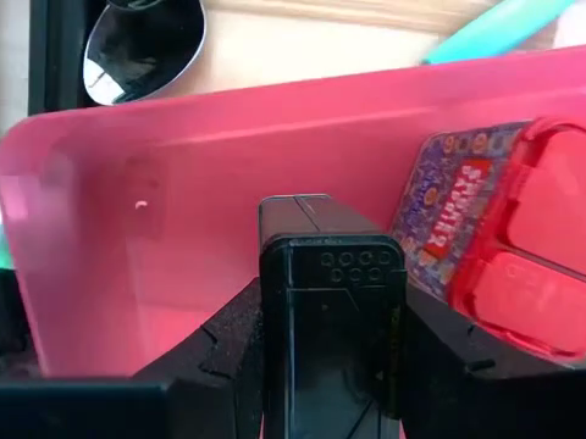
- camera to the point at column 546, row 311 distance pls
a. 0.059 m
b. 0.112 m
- b
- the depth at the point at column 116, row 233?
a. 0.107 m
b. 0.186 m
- b
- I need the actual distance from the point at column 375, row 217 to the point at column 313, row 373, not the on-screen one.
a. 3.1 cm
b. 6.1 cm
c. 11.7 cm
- c
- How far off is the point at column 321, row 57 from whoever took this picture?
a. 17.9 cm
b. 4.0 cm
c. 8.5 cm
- a
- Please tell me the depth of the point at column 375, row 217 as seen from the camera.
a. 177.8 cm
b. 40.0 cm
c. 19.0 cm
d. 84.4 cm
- c
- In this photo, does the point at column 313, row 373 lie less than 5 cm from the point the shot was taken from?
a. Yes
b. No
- b
